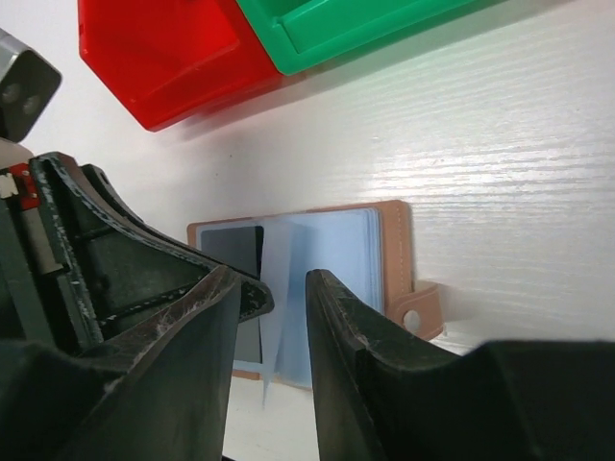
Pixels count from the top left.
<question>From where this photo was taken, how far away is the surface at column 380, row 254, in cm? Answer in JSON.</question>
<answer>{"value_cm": 21.9}</answer>
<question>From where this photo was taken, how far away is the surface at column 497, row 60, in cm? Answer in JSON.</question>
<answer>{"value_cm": 19.5}</answer>
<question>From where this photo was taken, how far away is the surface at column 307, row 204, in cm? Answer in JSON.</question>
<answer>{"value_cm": 24.8}</answer>
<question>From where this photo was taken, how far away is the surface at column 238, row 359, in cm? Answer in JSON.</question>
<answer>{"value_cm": 26.9}</answer>
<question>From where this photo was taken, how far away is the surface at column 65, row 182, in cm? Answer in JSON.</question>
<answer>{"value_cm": 16.9}</answer>
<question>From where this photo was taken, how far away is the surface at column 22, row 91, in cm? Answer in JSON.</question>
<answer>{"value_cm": 17.8}</answer>
